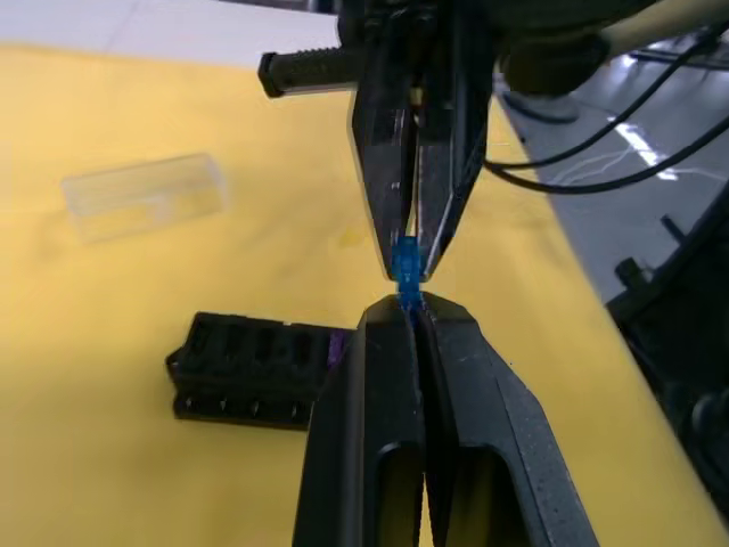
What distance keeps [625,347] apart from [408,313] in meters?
0.265

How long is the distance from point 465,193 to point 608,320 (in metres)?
0.249

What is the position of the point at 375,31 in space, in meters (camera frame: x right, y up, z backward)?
(0.003, 0.067, -0.126)

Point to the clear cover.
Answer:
[142, 197]

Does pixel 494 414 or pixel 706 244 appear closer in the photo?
pixel 494 414

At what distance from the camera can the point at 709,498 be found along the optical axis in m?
0.235

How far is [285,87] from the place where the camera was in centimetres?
19.2

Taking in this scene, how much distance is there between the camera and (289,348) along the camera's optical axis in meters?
0.215

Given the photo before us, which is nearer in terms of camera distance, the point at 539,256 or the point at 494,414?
the point at 494,414

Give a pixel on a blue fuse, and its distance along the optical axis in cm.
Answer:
[406, 263], 9.0 cm

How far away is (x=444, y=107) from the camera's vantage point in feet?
0.360

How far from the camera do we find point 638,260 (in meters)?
0.654

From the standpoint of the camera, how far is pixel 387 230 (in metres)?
0.100

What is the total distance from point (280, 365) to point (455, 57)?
148mm

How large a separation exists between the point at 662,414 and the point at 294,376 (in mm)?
216

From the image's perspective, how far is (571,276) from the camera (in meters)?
0.326

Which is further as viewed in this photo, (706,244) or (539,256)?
(706,244)

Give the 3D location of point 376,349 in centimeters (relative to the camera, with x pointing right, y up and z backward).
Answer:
(0.2, -1.2, -7.1)

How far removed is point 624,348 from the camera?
29.1 centimetres
